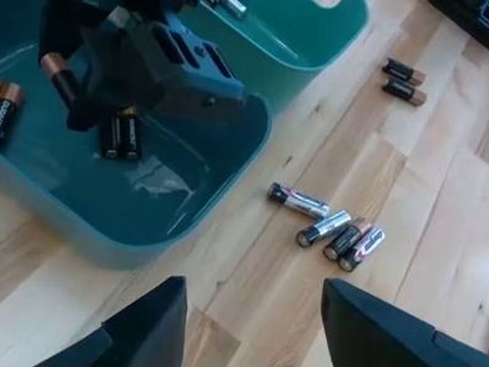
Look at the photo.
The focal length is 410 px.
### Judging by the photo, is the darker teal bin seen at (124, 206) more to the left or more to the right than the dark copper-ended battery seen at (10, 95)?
right

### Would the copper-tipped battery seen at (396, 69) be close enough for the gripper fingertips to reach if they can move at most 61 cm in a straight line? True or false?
true

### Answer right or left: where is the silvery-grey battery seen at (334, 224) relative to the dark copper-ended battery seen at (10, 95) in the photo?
right

